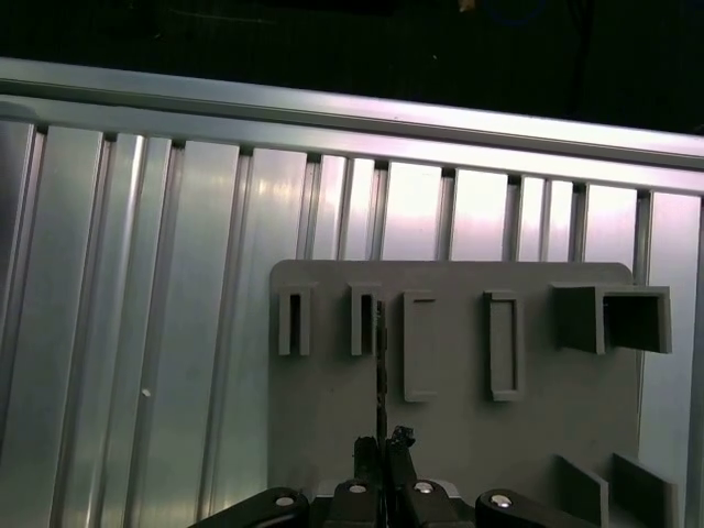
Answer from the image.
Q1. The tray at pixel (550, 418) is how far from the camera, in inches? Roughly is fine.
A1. 10

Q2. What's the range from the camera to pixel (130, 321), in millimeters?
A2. 242

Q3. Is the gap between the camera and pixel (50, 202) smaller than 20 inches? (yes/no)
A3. Yes

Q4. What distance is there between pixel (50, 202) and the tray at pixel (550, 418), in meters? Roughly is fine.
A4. 0.31

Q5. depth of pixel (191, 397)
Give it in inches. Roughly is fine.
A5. 9

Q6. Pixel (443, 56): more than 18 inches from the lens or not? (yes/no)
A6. Yes

